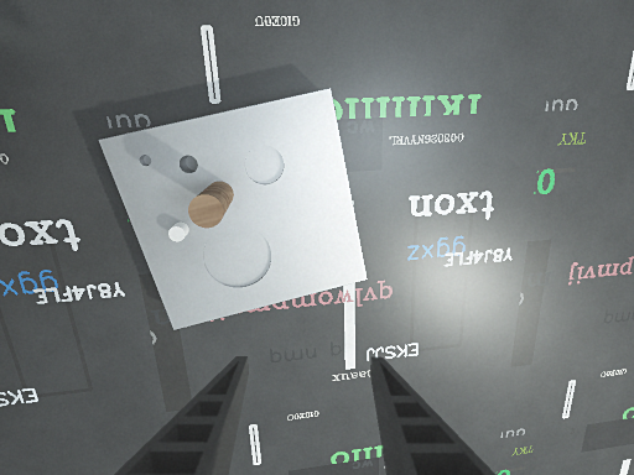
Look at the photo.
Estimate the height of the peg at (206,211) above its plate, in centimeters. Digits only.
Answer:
6.5
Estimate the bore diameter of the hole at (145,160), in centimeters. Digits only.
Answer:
0.8
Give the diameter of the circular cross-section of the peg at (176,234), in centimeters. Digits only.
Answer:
1.2
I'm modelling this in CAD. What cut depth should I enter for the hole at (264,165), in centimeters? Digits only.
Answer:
0.4
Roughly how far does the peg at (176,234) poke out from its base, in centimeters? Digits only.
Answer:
1.4
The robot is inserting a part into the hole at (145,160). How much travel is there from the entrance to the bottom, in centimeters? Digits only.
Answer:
0.9
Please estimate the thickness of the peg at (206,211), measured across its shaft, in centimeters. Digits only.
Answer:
2.0
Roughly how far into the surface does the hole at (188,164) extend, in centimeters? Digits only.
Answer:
2.3
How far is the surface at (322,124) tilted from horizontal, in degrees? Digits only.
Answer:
0
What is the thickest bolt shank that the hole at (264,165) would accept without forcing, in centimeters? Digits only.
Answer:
3.0
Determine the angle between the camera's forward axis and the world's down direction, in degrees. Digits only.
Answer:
18
